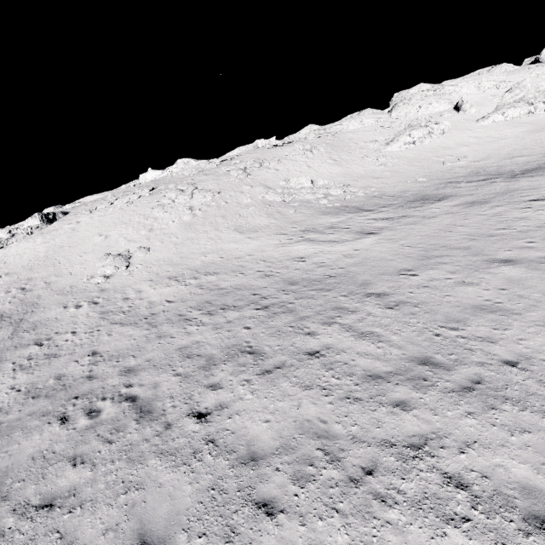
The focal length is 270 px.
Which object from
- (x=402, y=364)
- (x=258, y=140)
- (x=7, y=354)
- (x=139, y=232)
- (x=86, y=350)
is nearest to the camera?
(x=402, y=364)

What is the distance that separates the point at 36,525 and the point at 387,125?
59232mm

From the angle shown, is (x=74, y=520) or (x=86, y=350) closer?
(x=74, y=520)

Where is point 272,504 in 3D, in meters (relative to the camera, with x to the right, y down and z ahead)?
(-0.01, 4.95, 5.81)

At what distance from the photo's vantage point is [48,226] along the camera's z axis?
34938 millimetres

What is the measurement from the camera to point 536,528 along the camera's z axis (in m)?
4.86

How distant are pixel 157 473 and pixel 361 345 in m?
7.17

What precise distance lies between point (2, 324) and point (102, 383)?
42.3ft

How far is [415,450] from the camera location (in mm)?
6273

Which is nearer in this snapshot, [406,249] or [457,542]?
[457,542]

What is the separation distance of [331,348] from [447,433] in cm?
409

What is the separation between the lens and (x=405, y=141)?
40969 mm

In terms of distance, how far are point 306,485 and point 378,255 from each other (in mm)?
12871

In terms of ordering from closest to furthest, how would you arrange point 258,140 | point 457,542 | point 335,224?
point 457,542 → point 335,224 → point 258,140

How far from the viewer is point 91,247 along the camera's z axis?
87.5 ft

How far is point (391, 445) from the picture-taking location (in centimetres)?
647

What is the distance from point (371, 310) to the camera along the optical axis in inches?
451

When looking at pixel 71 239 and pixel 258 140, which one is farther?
pixel 258 140

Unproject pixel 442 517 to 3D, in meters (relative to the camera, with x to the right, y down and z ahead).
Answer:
(3.23, 4.65, 5.18)

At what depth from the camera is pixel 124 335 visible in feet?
45.7

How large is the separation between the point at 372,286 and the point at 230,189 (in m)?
24.4

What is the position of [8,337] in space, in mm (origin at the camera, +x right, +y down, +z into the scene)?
(-15520, 3836, 16047)

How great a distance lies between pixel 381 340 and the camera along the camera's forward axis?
981cm
